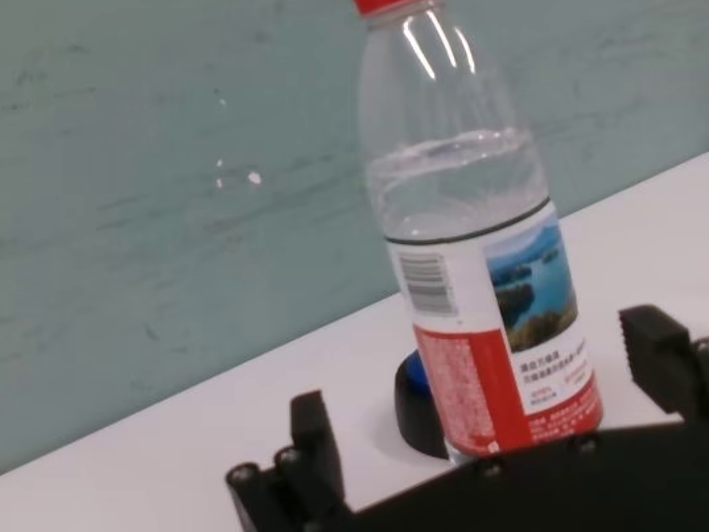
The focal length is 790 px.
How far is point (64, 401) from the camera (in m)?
0.532
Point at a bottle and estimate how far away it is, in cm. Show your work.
Position in the image: (454, 176)
Opposite edges: (378, 222), (543, 172)
Size in the image = sqrt((543 - 378)**2 + (222 - 172)**2) = 172 px
Physical size ~ 6.2 cm
Distance = focal length * physical size / size in the image = 790 * 6.2 / 172 = 28.5 cm
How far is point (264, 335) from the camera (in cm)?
58.6
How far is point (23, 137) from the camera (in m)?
0.503
